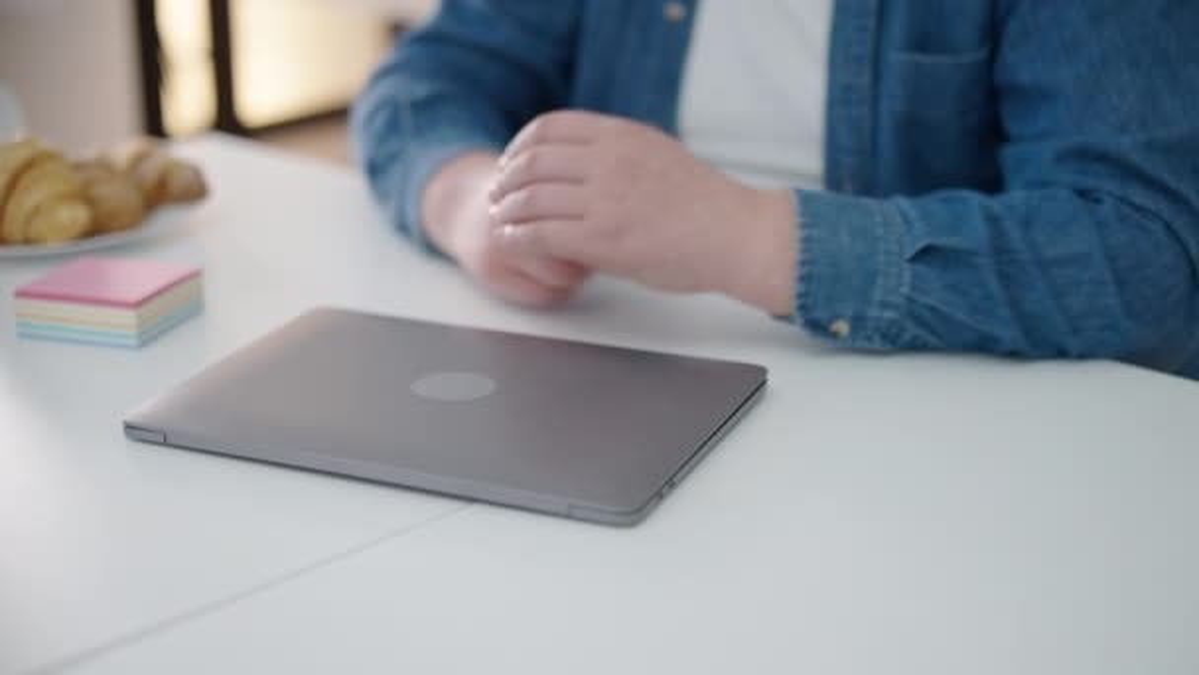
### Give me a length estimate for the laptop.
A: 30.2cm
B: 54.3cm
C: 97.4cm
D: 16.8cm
A: 30.2cm

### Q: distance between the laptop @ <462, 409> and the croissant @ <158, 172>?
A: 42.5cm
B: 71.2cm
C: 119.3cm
A: 42.5cm

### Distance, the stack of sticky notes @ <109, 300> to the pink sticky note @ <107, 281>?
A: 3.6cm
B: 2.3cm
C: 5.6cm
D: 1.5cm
A: 3.6cm

